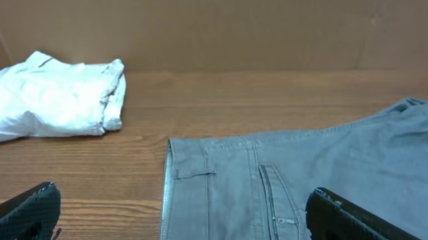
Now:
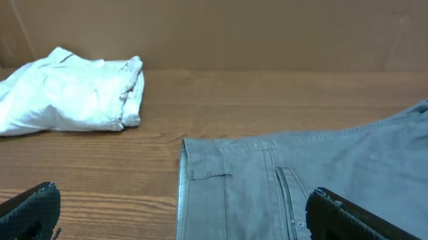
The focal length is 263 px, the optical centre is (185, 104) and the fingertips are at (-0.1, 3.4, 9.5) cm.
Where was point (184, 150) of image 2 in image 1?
[170, 149]
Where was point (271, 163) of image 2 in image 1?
[254, 162]
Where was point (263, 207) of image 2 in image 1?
[245, 204]
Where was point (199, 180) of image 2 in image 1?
[183, 178]
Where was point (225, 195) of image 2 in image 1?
[208, 193]
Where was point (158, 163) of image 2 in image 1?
[140, 166]
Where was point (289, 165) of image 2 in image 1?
[272, 163]
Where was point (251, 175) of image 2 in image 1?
[234, 173]
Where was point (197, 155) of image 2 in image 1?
[182, 154]
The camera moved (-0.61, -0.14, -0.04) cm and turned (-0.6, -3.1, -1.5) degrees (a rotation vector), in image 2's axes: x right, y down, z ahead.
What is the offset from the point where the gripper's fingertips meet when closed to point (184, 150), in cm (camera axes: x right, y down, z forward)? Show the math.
Same point in image 1: (170, 149)
Lens distortion: small
Without the rotation = (170, 149) rotated by (0.6, 3.1, 1.5) degrees = (183, 146)
Disparity in y = 146 - 150 = -4 px, too small to triangulate
Depth by eye ≈ 34.1 cm
Right of the camera = (x - centre x) × depth / focal length = (184 - 185) × 34.1 / 263 = -0.1 cm
Down from the camera = (y - centre y) × depth / focal length = (150 - 104) × 34.1 / 263 = 6.0 cm
Offset = (right, down, depth) - fingertips = (-0.1, 6.0, 34.1) - (-0.1, 3.4, 9.5) = (0.0, 2.6, 24.6) cm
Is that point where the fingertips would close? no
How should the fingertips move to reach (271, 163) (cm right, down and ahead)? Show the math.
Same point in image 1: (254, 162)
Lens distortion: small
Without the rotation = (254, 162) rotated by (0.6, 3.1, 1.5) degrees = (268, 162)
Disparity in x = 268 - 271 = -3 px, too small to triangulate
Depth by eye ≈ 31.3 cm
Right of the camera = (x - centre x) × depth / focal length = (271 - 185) × 31.3 / 263 = 10.2 cm
Down from the camera = (y - centre y) × depth / focal length = (163 - 104) × 31.3 / 263 = 7.0 cm
Offset = (right, down, depth) - fingertips = (10.2, 7.0, 31.3) - (-0.1, 3.4, 9.5) = (10.3, 3.6, 21.8) cm
Is that point where the fingertips would close? no
